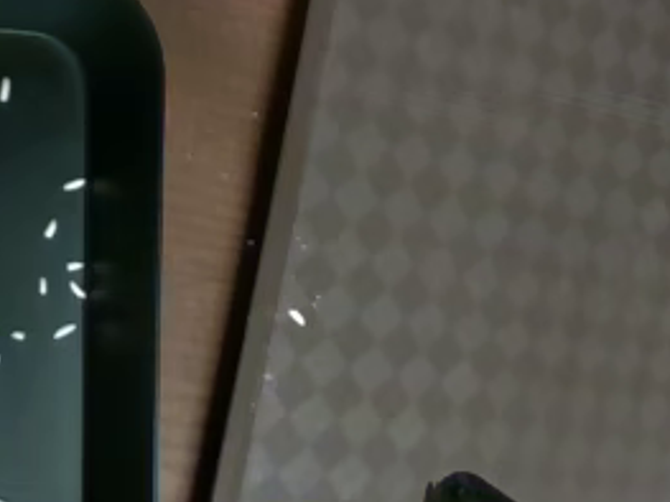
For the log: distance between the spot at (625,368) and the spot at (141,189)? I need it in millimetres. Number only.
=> 205
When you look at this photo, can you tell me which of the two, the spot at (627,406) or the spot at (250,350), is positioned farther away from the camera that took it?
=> spot at (627,406)
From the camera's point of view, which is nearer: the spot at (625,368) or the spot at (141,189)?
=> spot at (141,189)
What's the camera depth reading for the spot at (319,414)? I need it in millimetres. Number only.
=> 268
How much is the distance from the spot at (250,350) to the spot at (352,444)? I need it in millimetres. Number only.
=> 49
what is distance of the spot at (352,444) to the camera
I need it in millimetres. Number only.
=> 274
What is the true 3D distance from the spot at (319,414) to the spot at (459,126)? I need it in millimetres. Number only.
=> 105
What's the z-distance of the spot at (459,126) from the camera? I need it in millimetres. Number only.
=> 286
